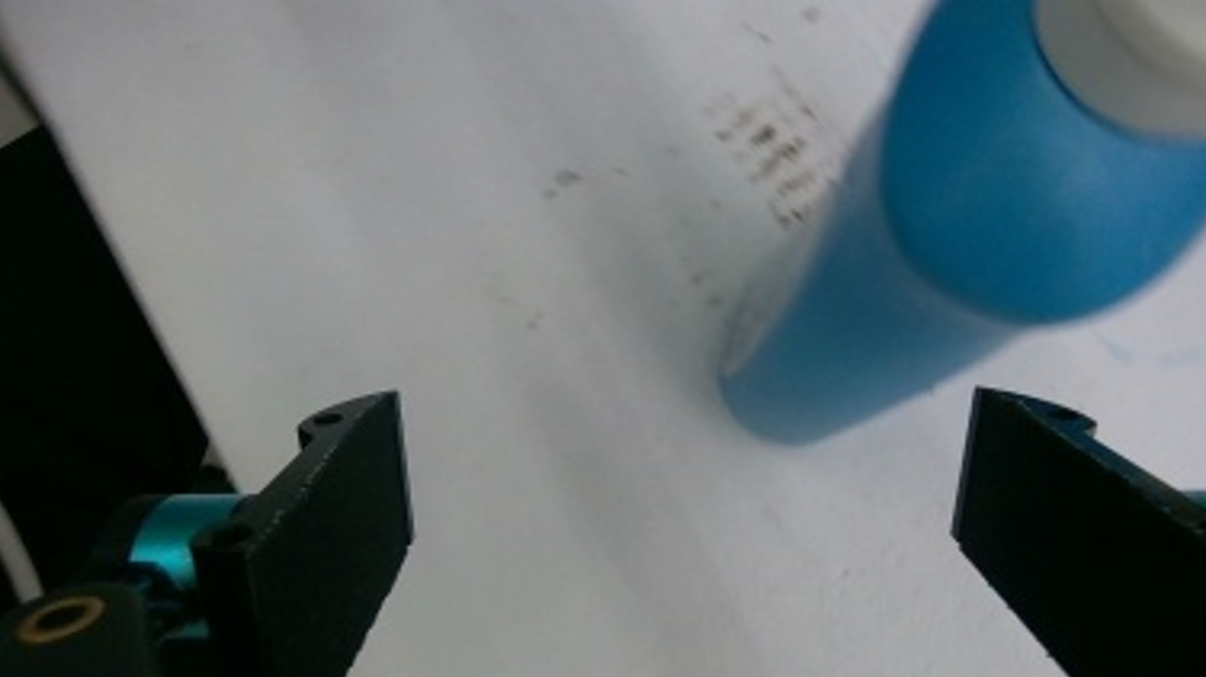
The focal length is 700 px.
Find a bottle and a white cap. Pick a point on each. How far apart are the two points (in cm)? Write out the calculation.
Bottle: at (1056, 145), depth ~ 9.0 cm
White cap: at (1172, 65), depth ~ 7.6 cm
Offset across the image ~ 0.6 cm
Depth offset = 9.0 - 7.6 = 1.4 cm
Straight-line distance = sqrt(offset across the image**2 + depth offset**2) = sqrt(0.6**2 + 1.4**2) = 1.5 cm
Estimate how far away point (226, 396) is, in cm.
25.4
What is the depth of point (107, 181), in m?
0.27
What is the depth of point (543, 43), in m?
0.28
